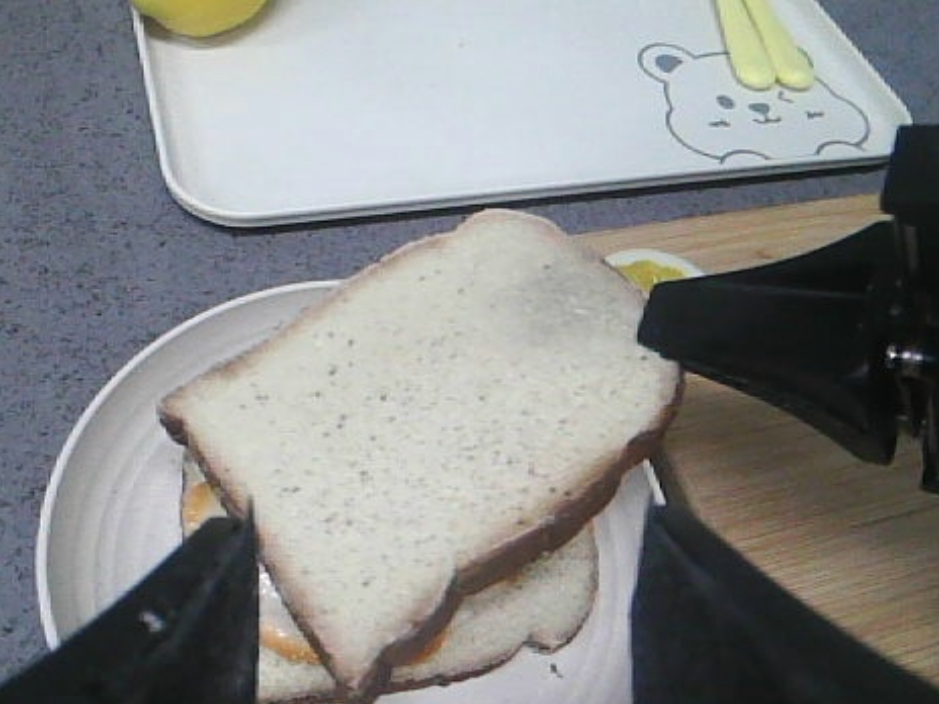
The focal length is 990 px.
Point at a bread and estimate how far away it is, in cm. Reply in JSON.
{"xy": [438, 423], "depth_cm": 28.1}
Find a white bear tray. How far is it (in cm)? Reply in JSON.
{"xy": [462, 53], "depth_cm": 50.9}
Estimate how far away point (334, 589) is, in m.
0.257
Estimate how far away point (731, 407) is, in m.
0.375
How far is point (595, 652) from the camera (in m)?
0.317
